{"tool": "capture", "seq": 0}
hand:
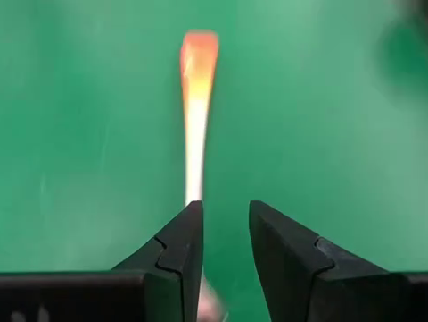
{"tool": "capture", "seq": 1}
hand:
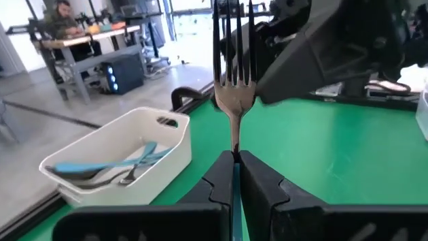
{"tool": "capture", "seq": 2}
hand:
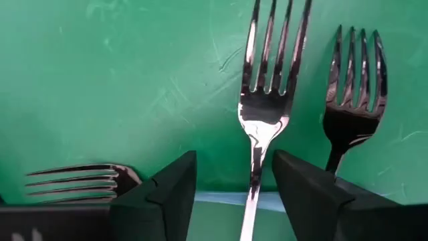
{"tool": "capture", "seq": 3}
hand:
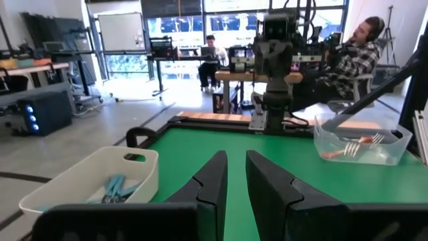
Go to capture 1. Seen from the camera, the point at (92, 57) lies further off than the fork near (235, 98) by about 307cm.
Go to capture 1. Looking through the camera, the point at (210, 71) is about 389cm away.
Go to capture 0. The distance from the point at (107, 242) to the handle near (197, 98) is 9cm.
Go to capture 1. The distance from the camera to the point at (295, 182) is 33cm.
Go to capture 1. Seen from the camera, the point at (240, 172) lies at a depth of 9cm.
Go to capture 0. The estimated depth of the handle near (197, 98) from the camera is 16cm.
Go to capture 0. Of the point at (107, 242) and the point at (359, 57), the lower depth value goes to the point at (107, 242).
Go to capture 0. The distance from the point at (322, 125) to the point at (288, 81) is 3cm.
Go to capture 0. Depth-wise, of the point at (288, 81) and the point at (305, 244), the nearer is the point at (305, 244).
